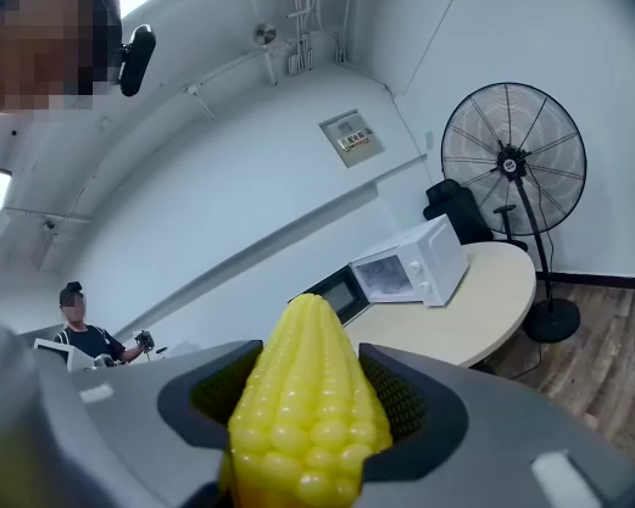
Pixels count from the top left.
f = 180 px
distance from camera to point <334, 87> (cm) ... 161
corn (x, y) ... <305, 419>
